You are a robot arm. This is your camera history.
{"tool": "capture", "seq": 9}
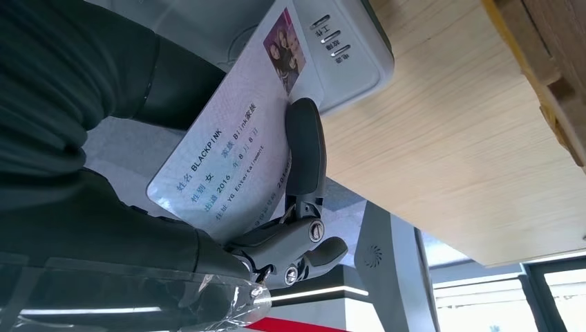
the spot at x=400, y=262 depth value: 118.2 cm.
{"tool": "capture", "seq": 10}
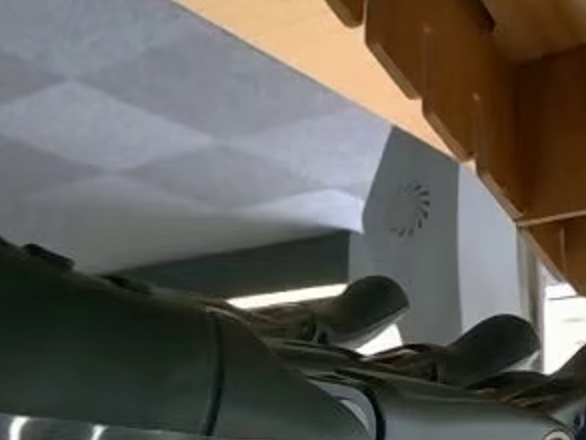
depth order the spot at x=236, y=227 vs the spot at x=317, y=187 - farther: The spot at x=236, y=227.
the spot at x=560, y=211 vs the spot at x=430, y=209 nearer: The spot at x=560, y=211.
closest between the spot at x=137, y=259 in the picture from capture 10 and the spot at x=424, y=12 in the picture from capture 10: The spot at x=424, y=12 in the picture from capture 10.
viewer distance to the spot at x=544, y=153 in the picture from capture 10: 23.5 cm.
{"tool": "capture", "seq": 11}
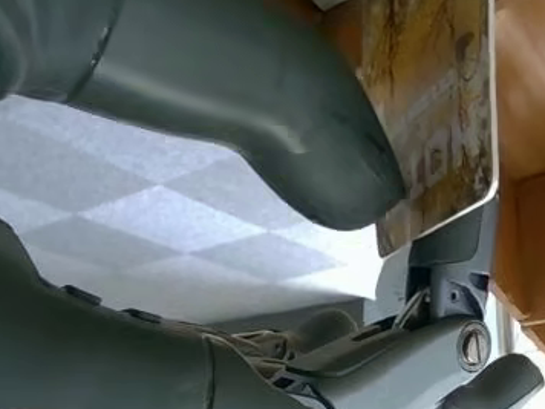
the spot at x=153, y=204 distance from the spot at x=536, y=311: 244.4 cm.
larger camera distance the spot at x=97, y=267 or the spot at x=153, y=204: The spot at x=97, y=267.
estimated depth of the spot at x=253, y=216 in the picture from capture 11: 261.3 cm.
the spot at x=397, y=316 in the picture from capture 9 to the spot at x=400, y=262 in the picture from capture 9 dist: 20.2 cm.
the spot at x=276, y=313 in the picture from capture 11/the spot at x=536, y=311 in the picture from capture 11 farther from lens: The spot at x=276, y=313 in the picture from capture 11.
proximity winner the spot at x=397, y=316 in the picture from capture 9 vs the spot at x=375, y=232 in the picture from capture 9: The spot at x=397, y=316 in the picture from capture 9.
